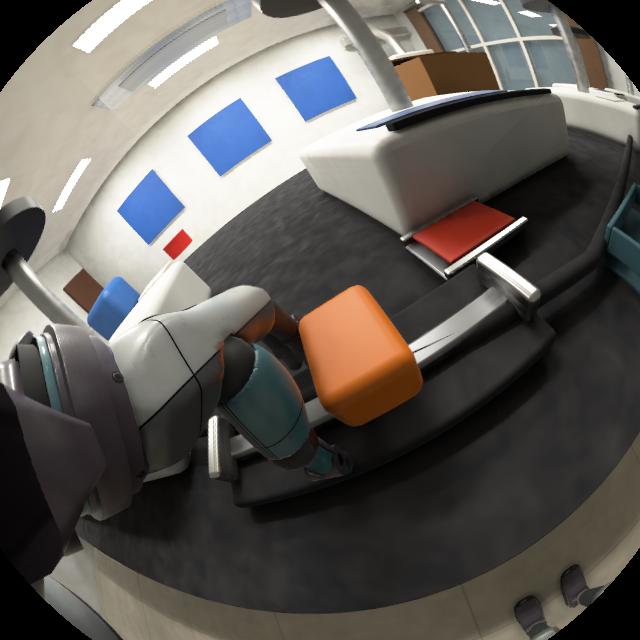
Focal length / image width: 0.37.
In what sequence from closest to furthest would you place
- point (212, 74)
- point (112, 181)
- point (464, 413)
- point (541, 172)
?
point (464, 413) → point (541, 172) → point (212, 74) → point (112, 181)

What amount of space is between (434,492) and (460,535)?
0.155 feet

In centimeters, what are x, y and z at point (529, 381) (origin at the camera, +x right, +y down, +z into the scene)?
(18.7, 5.5, 14.8)

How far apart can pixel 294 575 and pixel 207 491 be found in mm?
171

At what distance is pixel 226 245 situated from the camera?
3.175ft

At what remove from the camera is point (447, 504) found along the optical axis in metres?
0.128

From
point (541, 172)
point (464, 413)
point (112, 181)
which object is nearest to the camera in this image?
point (464, 413)

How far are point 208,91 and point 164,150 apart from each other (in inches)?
56.81

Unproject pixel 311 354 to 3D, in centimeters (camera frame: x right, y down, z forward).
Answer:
(-0.6, 2.2, 15.3)

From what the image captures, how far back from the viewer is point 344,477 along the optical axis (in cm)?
16.5

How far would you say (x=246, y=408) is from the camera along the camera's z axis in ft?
0.295

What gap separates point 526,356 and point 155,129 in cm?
563.7

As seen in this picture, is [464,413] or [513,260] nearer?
[464,413]

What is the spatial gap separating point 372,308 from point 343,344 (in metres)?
0.031

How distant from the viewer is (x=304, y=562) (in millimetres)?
140

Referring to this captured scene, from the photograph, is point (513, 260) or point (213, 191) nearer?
point (513, 260)

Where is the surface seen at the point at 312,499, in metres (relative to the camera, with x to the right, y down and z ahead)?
(-0.007, 0.175, 0.185)

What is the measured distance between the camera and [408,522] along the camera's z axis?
0.134m

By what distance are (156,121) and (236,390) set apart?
556.3 centimetres

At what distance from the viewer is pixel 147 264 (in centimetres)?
439.9

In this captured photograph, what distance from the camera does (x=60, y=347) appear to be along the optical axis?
3.3 cm

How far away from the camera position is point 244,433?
96 millimetres

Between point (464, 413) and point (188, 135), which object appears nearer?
point (464, 413)
